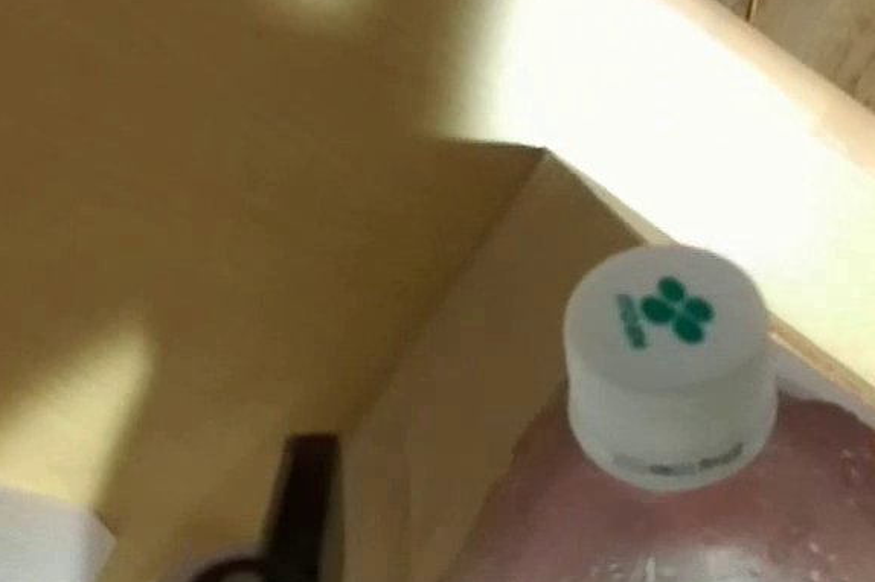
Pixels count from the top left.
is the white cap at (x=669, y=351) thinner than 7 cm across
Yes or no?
Yes

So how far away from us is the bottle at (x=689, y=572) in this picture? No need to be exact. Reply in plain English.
Somewhere near 17 cm.

